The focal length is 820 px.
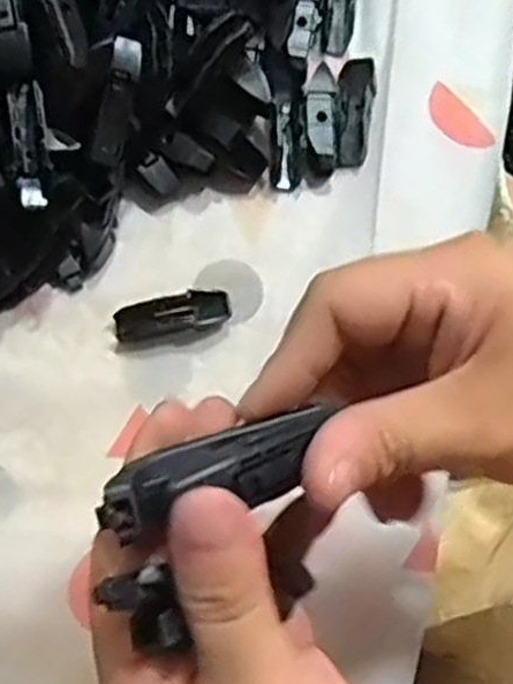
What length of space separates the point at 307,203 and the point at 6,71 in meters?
0.146

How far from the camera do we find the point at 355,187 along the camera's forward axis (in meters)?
0.402

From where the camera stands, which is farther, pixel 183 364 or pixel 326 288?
pixel 183 364

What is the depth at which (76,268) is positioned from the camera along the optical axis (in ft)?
1.267

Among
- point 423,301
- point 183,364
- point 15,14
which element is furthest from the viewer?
point 183,364

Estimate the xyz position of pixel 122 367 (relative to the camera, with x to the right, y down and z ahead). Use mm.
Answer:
(-62, 12, 379)

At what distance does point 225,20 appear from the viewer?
15.25 inches

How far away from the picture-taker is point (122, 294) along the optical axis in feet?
1.274

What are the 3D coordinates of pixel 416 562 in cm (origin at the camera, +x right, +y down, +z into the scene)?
(7.0, 9.6, 35.5)

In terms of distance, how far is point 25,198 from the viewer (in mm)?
351

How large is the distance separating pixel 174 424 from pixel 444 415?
2.72 inches

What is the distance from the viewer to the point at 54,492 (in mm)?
360

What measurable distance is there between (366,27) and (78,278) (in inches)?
7.36

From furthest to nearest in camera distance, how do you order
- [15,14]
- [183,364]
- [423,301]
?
[183,364], [15,14], [423,301]

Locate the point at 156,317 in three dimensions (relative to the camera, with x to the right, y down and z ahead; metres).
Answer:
(-0.046, -0.011, 0.381)

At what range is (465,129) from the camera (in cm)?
40.5

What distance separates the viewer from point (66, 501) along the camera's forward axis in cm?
35.8

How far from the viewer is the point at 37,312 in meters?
0.387

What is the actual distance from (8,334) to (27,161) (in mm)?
81

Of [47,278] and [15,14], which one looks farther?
[47,278]

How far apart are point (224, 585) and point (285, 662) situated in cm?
2.6

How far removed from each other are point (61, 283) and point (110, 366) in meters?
0.047
